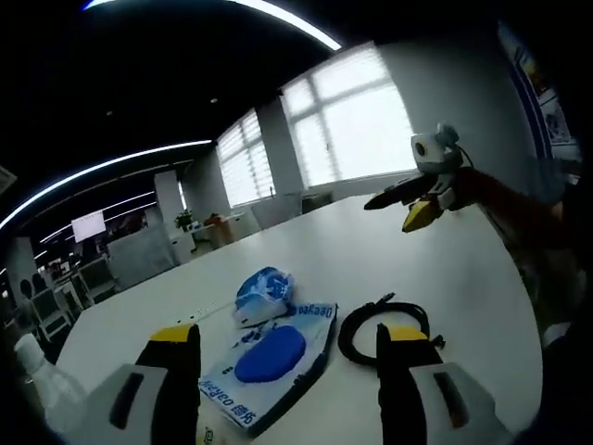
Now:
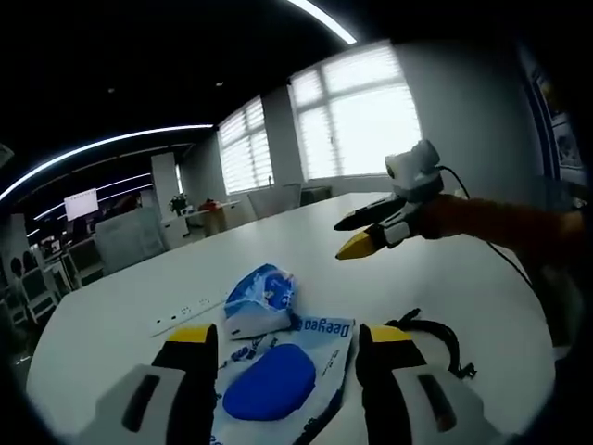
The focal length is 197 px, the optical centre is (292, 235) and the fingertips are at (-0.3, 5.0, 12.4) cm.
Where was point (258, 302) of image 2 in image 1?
[262, 295]
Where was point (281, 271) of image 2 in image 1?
[280, 271]
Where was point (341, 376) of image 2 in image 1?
[323, 344]
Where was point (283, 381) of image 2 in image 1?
[280, 351]
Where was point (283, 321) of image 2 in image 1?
[281, 309]
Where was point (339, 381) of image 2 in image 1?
[322, 348]
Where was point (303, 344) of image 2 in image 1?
[297, 325]
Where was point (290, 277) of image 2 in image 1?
[288, 276]
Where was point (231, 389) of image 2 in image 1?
[241, 362]
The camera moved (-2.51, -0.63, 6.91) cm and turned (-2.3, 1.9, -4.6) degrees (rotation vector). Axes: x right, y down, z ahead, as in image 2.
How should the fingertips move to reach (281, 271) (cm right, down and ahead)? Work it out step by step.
In image 1: (280, 271)
Lens distortion: small
With the camera's turn undone = (280, 271) rotated by (2.3, -1.9, 4.6) degrees = (271, 262)
Parallax in x = 271 - 281 = -10 px
Pixels from centre = 271 - 292 = -21 px
Depth = (focal length * move right - pixels from centre * move ahead) / parallax = (197 * (-2.51) - (-21) * 6.91) / (-10) = (-494.47 - (-145.11)) / (-10) = -349.36 / (-10) = 34.9 cm
Right of the camera ≈ -2.1 cm
Down from the camera ≈ 6.4 cm
From the fingertips = (right, down, depth) - fingertips = (-2.1, 6.4, 34.9) - (-0.3, 5.0, 12.4) = (-1.8, 1.4, 22.5) cm
Between the fingers? no
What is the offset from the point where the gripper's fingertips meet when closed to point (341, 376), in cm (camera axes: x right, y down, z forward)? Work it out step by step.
In image 1: (323, 344)
Lens distortion: too large to triangulate
Depth ≈ 14.4 cm
Right of the camera ≈ 4.5 cm
Down from the camera ≈ 13.1 cm
From the fingertips = (right, down, depth) - fingertips = (4.5, 13.1, 14.4) - (-0.3, 5.0, 12.4) = (4.8, 8.1, 2.0) cm
Between the fingers? no
